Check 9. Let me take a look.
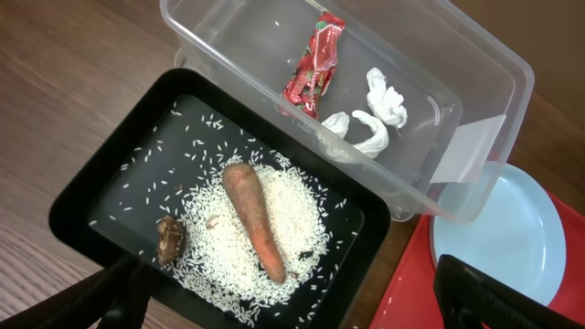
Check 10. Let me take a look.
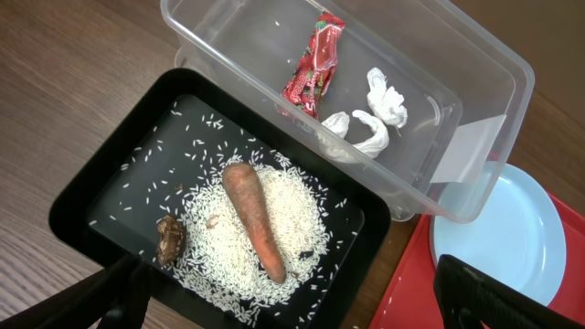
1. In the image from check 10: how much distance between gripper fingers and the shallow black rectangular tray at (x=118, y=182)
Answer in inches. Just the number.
10.5
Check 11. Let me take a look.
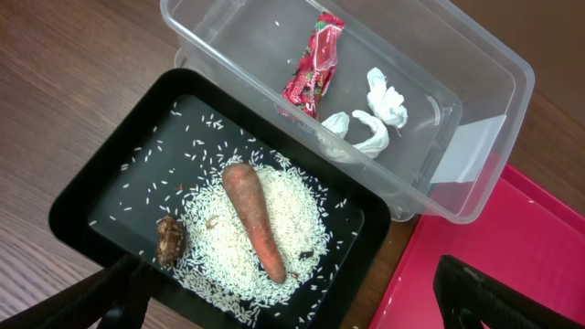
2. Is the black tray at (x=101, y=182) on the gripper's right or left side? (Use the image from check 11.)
left
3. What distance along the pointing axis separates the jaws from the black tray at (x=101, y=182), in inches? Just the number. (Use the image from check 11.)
7.0
